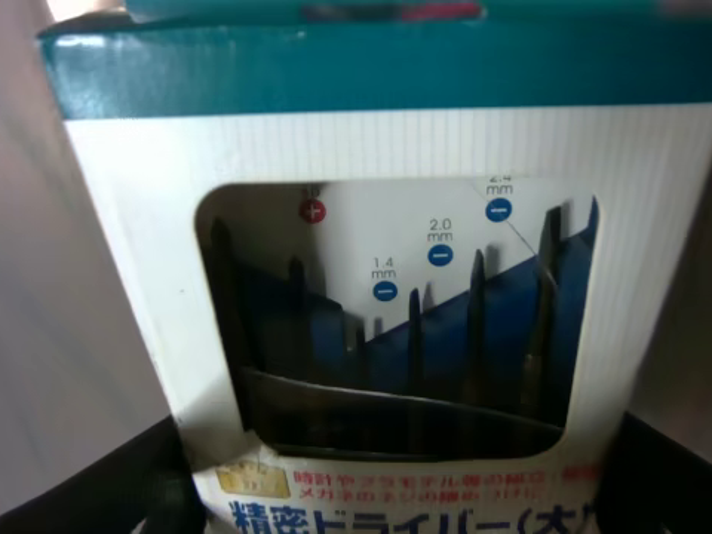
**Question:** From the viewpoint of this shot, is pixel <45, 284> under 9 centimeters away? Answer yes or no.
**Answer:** no

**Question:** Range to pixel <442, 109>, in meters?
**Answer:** about 0.052 meters

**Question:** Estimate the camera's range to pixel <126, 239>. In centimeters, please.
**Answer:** about 6.5 centimeters

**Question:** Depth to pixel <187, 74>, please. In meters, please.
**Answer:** about 0.054 meters

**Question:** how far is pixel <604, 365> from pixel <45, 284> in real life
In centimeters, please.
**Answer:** about 18.5 centimeters

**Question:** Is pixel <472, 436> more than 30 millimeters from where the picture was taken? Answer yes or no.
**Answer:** yes

